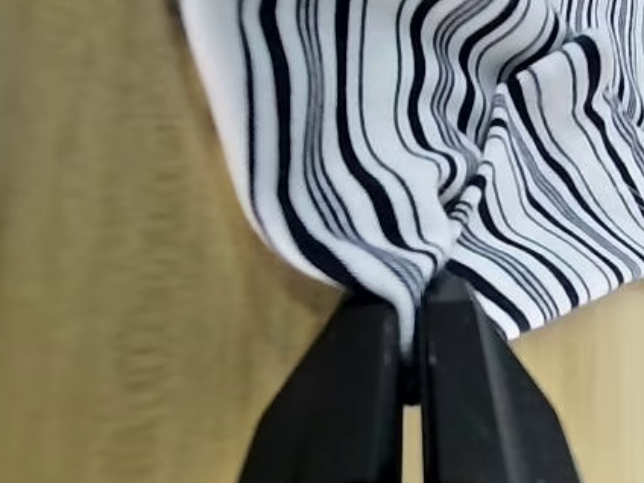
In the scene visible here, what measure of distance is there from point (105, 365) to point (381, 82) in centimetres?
8.4

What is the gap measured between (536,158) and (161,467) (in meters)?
0.13

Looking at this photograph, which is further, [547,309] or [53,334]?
[547,309]

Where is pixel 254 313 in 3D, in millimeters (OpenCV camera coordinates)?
(-14, 15, 97)

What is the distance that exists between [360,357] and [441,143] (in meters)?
0.07

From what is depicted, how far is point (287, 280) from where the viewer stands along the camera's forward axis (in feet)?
0.33

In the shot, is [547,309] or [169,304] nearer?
[169,304]

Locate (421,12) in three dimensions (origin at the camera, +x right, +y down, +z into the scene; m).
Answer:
(0.025, -0.058, 0.116)

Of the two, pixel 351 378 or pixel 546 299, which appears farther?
pixel 546 299

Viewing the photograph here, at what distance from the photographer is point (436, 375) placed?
0.207 ft

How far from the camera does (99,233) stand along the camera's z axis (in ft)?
0.28

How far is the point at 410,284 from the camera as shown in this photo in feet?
0.28

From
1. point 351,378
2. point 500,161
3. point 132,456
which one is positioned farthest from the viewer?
point 500,161

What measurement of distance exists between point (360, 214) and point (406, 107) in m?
0.03

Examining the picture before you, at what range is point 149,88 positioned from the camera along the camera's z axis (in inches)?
3.64

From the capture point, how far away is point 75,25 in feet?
0.29

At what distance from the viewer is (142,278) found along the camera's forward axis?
0.09m

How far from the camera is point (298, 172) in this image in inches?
3.81

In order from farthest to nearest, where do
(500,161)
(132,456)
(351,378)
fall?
(500,161)
(132,456)
(351,378)

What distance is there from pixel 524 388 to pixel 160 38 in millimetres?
91

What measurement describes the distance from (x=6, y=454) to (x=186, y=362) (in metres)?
0.03

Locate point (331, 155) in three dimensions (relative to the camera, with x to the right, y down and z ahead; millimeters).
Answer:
(2, -19, 101)

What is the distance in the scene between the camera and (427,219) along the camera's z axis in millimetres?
105
